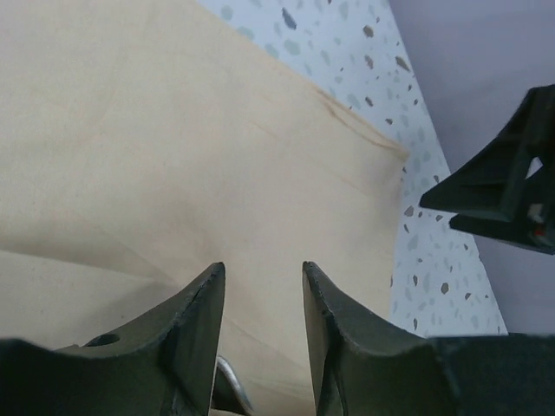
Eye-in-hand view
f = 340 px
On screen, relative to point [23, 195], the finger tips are lower.
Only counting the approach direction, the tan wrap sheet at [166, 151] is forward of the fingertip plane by 10 centimeters.
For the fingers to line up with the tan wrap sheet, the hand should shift 7 centimeters left.
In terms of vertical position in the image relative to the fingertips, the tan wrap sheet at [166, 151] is further up.
